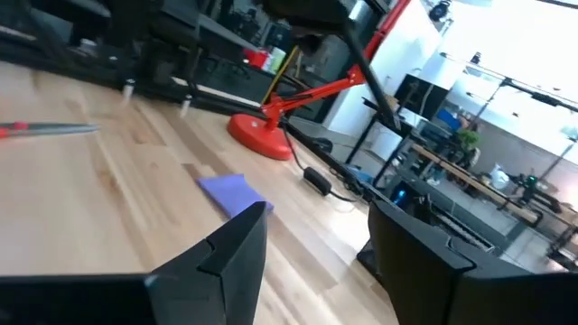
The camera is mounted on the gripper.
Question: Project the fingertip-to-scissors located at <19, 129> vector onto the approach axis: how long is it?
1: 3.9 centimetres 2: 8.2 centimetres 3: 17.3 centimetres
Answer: 3

